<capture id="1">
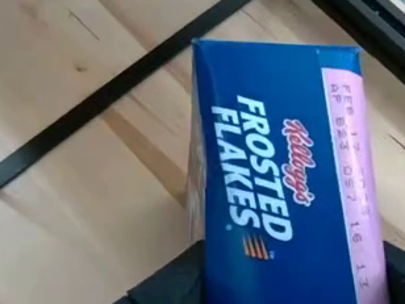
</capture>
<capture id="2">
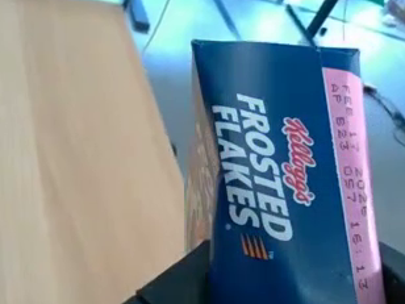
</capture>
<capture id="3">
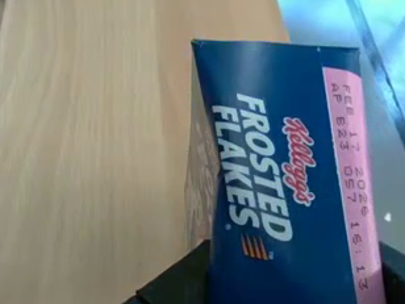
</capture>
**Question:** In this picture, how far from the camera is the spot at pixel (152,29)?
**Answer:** Roughly 29.9 cm.

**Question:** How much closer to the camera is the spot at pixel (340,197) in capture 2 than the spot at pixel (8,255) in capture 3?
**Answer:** 10.6 cm.

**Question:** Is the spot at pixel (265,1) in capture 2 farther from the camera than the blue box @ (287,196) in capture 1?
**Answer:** Yes.

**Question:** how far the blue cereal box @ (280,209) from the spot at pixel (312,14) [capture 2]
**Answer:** Roughly 377.5 cm.

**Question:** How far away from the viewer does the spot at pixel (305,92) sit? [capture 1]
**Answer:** Roughly 9.5 cm.

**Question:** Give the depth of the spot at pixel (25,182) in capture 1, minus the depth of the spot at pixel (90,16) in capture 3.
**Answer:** -6.7 cm.

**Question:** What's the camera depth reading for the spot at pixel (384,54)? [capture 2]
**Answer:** Roughly 364.1 cm.

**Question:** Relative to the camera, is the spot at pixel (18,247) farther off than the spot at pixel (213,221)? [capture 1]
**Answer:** Yes.

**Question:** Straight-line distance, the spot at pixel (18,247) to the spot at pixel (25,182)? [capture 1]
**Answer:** Roughly 3.2 cm.

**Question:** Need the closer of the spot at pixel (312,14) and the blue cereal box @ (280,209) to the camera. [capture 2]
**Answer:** The blue cereal box @ (280,209).

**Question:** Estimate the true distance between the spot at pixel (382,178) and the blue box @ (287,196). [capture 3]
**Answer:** Roughly 185.0 cm.

